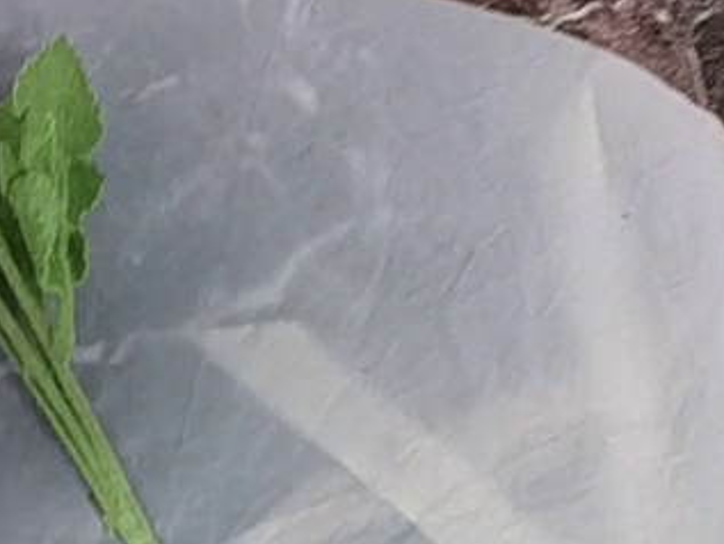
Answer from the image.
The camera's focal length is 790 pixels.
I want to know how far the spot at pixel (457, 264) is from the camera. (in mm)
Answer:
about 256 mm
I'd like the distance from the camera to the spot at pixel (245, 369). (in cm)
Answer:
about 22.1 cm
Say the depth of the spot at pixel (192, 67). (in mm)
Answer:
about 243 mm
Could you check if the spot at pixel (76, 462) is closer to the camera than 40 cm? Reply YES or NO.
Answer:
YES
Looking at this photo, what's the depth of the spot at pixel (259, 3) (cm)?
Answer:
about 26.0 cm
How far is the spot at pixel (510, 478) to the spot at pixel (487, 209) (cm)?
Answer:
about 9.0 cm
